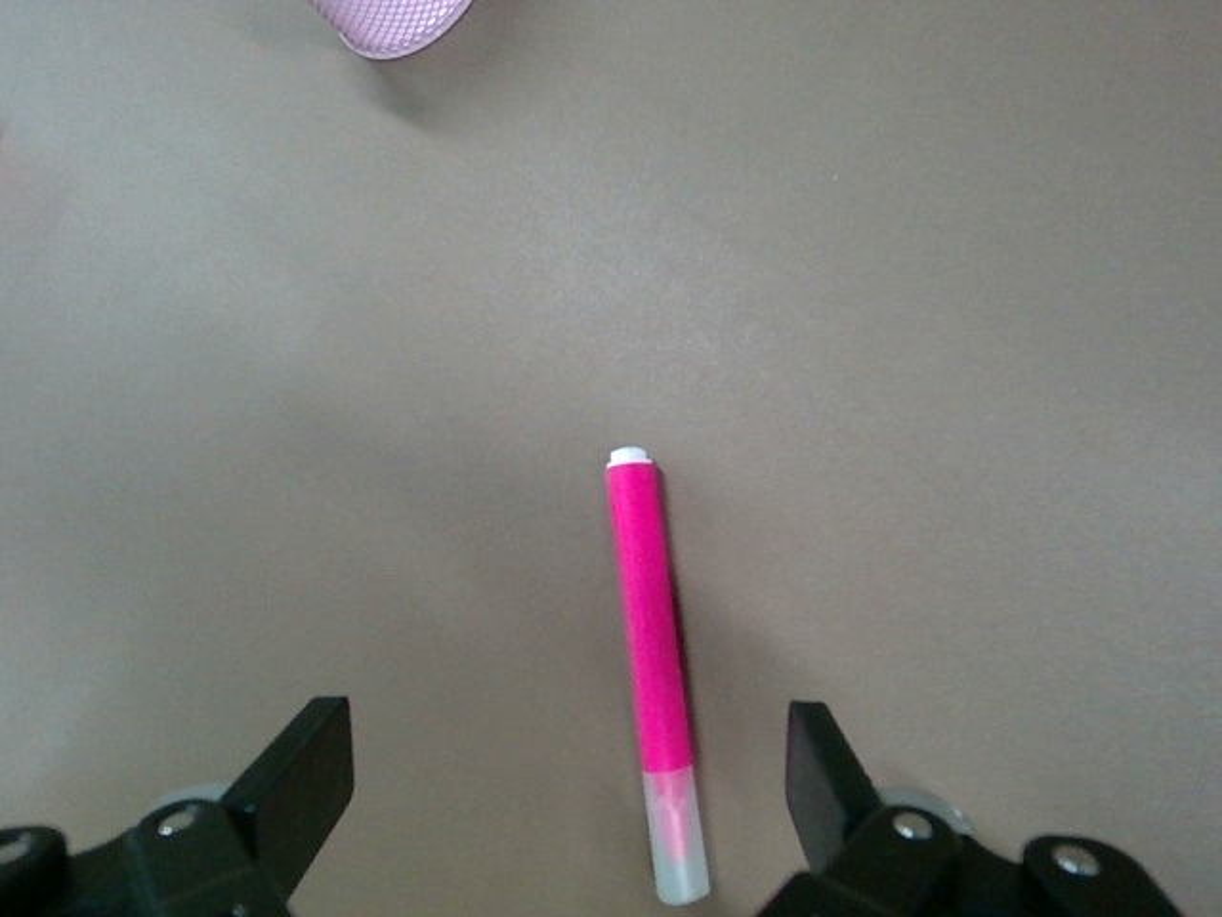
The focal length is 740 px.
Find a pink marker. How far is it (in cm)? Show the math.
Pixel: (676, 839)
Opposite edges: (633, 678), (680, 672)
Size in the image = sqrt((680 - 633)^2 + (678 - 672)^2) = 47 px
Physical size: about 1.4 cm
Distance = focal length * physical size / size in the image = 740 * 1.4 / 47 = 22.0 cm
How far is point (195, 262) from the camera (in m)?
0.343
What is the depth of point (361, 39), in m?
0.304
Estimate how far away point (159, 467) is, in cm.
32.9
